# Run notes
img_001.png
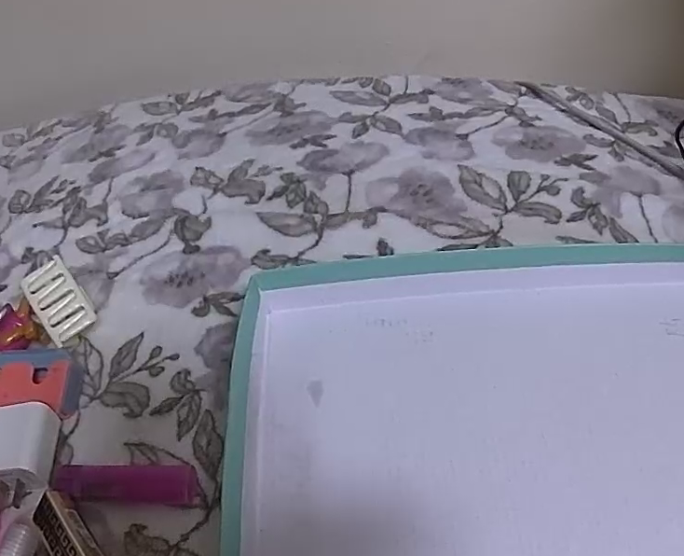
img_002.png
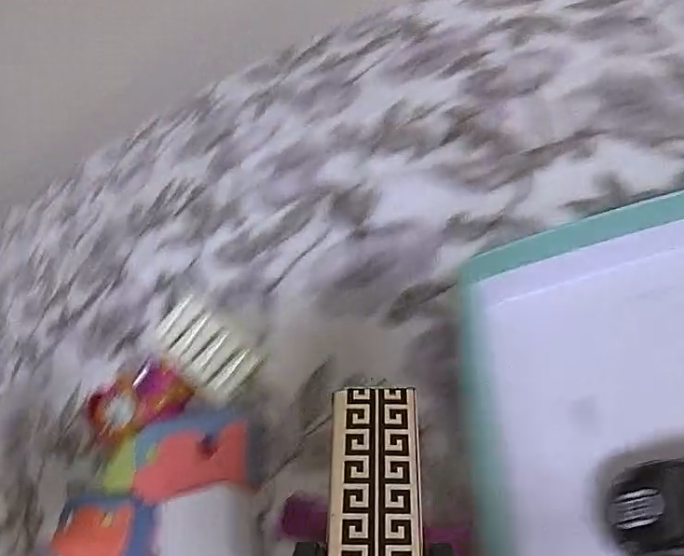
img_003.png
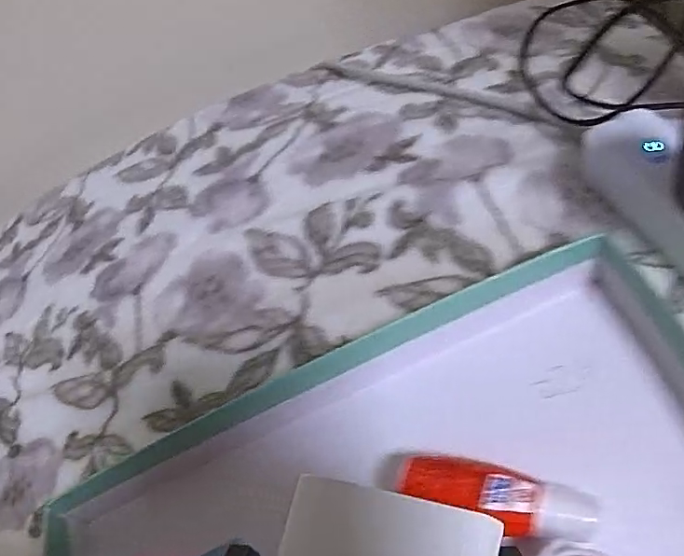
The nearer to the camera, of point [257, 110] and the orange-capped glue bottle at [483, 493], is the orange-capped glue bottle at [483, 493].
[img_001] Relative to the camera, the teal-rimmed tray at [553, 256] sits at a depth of 0.315 m.
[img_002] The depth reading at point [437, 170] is 0.312 m.
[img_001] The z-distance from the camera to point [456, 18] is 0.541 m.
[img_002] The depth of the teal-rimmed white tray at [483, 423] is 0.185 m.
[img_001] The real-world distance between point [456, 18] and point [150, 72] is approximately 0.336 m.
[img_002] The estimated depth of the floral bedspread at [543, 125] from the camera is 0.293 m.
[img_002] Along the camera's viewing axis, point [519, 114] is 0.308 m out.
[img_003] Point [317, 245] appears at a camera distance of 0.319 m.
